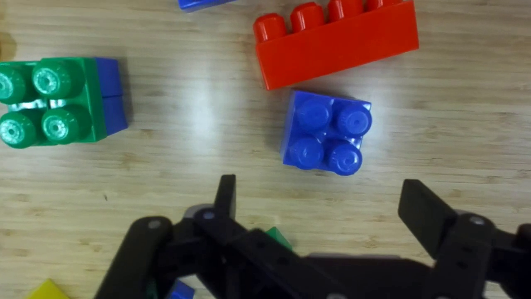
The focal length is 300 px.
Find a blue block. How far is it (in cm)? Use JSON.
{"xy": [329, 121], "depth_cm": 23.4}
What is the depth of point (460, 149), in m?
0.300
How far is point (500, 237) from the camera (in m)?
0.115
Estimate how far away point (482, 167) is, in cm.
30.5
